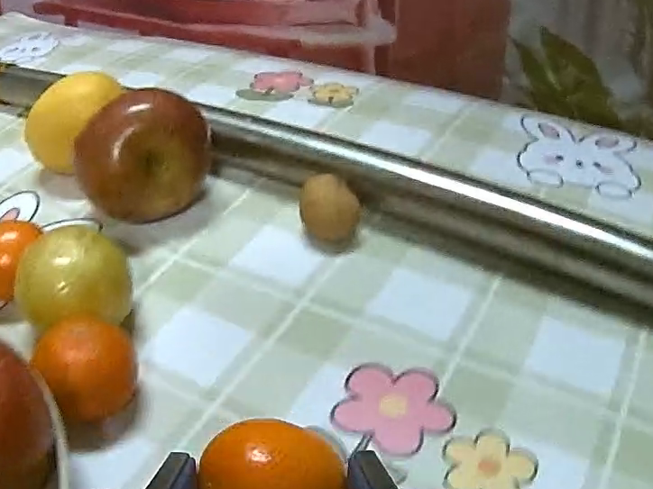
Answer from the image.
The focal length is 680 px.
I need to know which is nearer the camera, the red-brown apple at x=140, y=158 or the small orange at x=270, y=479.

small orange

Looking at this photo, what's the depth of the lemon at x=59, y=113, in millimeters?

326

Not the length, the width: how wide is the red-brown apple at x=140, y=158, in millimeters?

63

